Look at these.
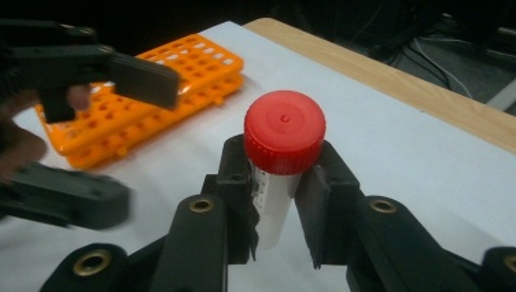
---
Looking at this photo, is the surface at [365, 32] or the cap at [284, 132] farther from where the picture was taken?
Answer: the surface at [365, 32]
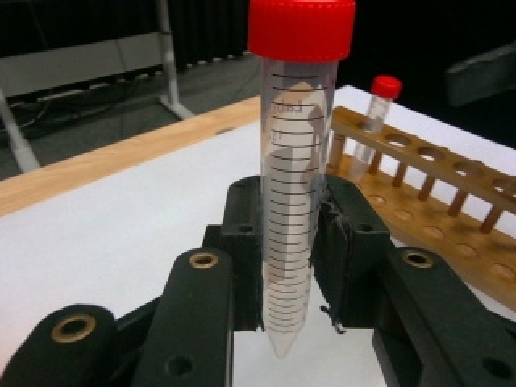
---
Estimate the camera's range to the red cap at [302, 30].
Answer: 6.1 cm
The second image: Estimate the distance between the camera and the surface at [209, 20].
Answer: 224.9 cm
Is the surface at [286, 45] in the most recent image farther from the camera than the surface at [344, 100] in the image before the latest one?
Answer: no
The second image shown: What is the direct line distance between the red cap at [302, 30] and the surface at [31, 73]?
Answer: 172.3 cm
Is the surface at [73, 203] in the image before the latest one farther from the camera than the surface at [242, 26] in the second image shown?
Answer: no
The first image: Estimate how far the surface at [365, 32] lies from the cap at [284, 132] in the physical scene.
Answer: 159.7 cm
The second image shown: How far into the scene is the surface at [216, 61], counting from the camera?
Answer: 245.2 cm
